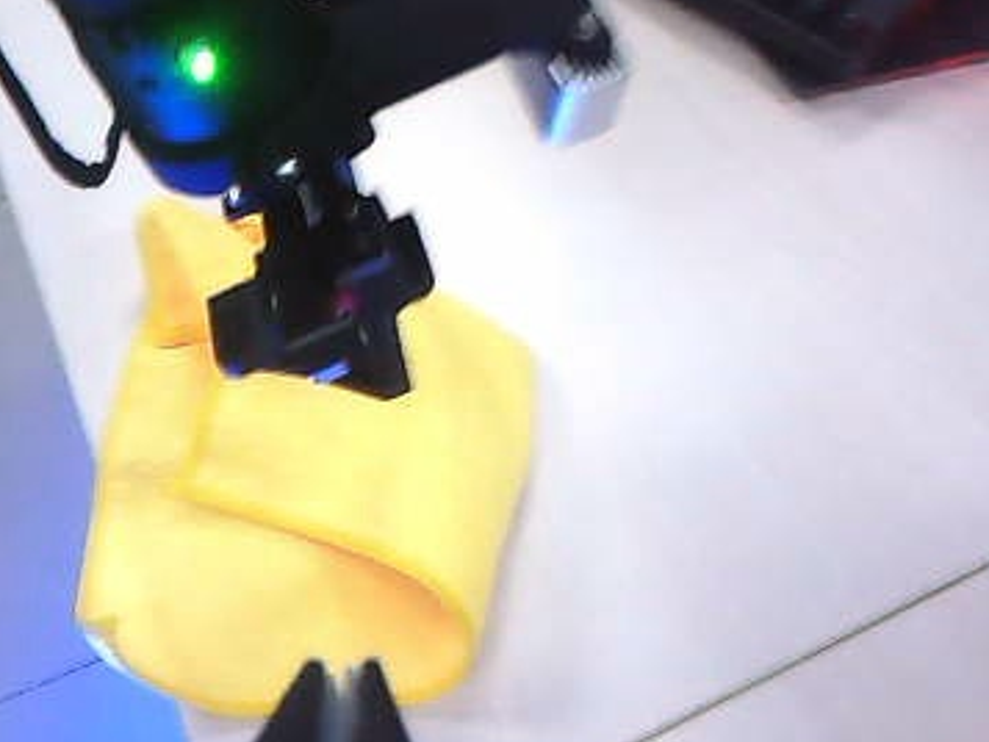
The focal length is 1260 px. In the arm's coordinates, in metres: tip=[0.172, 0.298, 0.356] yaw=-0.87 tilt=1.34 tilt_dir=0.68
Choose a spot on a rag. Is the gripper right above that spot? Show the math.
Rag: pixel (358, 496)
Spot straight below the gripper: below the picture
Error right in the picture ≈ -0.009 m
Error up in the picture ≈ 0.188 m
Picture right, in the arm's axes = (cos(yaw), sin(yaw)) = (cos(-0.87), sin(-0.87)) = (0.645, -0.764)
Picture up, in the arm's axes = (-sin(yaw), cos(yaw)) = (0.764, 0.645)
Move = error right * picture right + error up * picture up = -0.009 * (0.645, -0.764) + 0.188 * (0.764, 0.645) = (0.138, 0.128) m
New position = tip + move = (0.172, 0.298) + (0.138, 0.128) = (0.310, 0.426) m
Distance to move = sqrt(0.138^2 + 0.128^2) = 0.188 m
Lined up (within 0.02 m)? 0.188 >= 0.02, so no
